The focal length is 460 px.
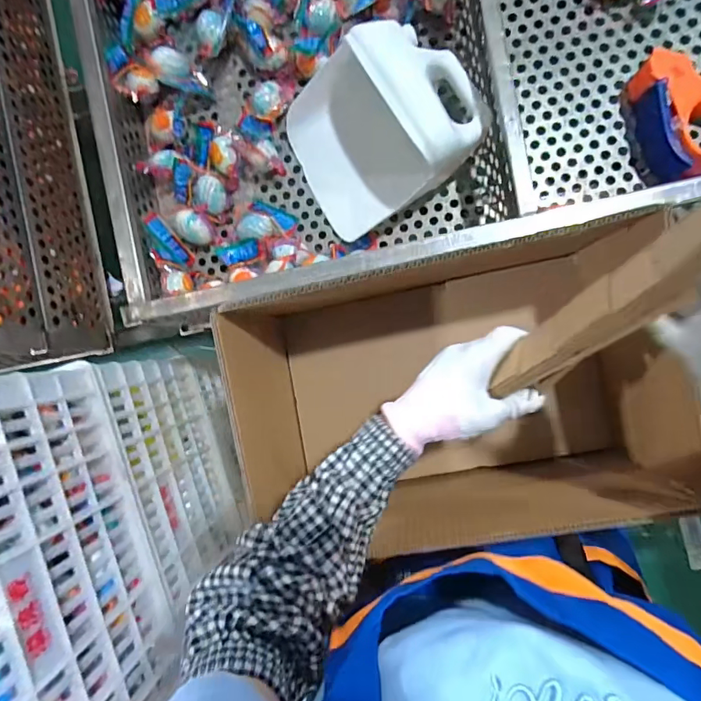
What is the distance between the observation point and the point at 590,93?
24.78 inches

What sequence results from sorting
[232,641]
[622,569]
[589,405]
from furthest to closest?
[589,405] → [622,569] → [232,641]

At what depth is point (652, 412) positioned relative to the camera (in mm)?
477

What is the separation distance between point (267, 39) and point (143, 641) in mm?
798

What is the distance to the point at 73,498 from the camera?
1.673ft

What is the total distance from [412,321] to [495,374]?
26.2 cm

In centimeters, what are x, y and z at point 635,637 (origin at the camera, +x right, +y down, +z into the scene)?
(15.3, 15.4, 24.5)

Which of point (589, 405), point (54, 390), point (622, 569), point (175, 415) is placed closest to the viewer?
point (622, 569)

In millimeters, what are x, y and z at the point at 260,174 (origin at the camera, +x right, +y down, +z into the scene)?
(-134, -262, 698)

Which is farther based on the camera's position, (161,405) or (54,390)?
(161,405)

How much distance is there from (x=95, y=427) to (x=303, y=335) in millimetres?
290

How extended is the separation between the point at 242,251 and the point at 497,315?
0.367 m

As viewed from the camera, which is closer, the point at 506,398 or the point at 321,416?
the point at 506,398

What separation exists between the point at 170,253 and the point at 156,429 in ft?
0.859

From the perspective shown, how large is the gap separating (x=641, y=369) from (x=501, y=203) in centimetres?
28.9

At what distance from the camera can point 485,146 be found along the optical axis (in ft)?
2.135

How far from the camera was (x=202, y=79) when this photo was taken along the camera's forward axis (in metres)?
0.696

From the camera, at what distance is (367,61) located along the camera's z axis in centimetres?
54.6

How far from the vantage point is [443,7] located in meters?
0.635

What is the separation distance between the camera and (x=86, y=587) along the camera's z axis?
0.477 m

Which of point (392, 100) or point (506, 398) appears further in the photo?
point (392, 100)

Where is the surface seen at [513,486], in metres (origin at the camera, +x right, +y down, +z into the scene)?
(0.183, 0.153, 0.517)

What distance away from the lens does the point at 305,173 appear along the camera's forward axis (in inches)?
27.34
